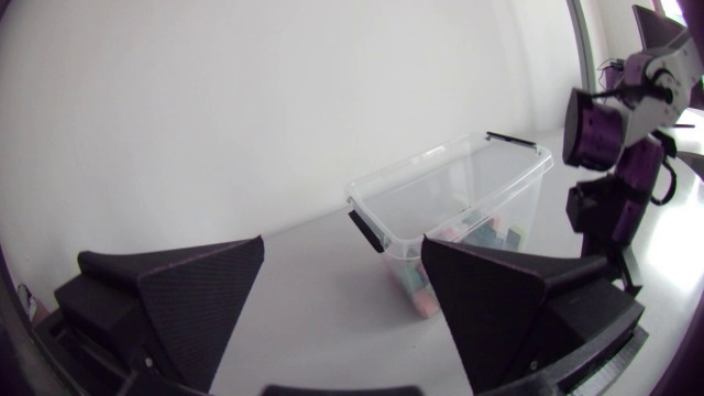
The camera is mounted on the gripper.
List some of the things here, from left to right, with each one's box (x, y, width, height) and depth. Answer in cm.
clear plastic storage box: [345, 135, 208, 183], 43.0 cm
colored block: [395, 265, 30, 30], 26.0 cm
colored block: [413, 288, 26, 30], 28.5 cm
colored block: [506, 226, 19, 25], 30.7 cm

